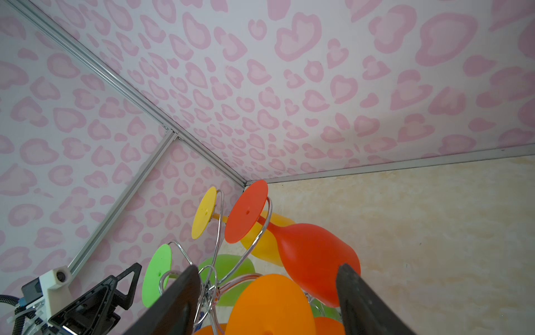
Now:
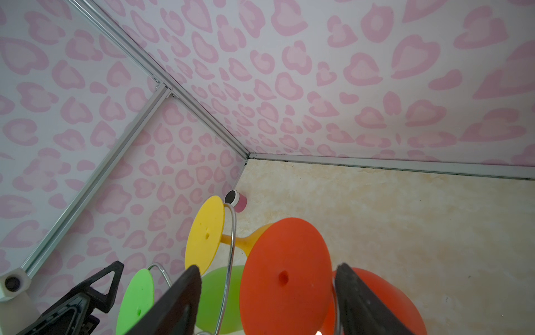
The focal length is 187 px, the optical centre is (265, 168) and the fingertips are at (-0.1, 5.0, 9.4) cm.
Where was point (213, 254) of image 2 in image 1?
[206, 224]
